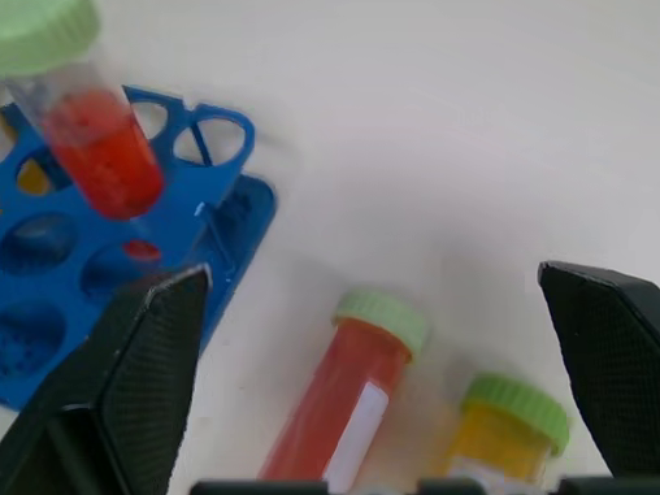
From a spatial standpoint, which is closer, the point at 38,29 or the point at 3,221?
the point at 38,29

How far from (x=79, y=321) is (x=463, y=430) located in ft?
0.411

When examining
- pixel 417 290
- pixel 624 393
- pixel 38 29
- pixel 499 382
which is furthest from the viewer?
pixel 417 290

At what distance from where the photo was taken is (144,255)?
7.19 inches

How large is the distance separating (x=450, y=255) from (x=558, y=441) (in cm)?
8.6

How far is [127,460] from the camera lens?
6.5 cm

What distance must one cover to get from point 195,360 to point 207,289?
0.052ft

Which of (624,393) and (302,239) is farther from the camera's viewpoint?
(302,239)

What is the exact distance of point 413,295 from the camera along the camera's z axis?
0.673 ft

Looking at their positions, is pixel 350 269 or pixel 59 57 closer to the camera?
pixel 59 57

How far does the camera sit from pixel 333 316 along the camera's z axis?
0.177m

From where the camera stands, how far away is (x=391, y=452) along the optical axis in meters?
0.175

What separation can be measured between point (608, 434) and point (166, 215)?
14.6 centimetres

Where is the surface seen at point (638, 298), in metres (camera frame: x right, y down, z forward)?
(0.046, 0.008, 0.075)

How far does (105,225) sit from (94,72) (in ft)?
0.191

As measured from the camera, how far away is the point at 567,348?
9.3 cm

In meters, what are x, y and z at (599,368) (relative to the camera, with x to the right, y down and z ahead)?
(0.044, 0.020, 0.082)

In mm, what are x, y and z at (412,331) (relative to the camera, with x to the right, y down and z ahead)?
(28, 28, 168)

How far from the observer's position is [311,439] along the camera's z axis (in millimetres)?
154

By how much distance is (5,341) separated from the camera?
0.167 meters

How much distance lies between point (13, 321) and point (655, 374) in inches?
7.09

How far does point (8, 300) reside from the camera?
0.164 meters

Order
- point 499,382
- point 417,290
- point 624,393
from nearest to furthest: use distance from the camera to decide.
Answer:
point 624,393, point 499,382, point 417,290
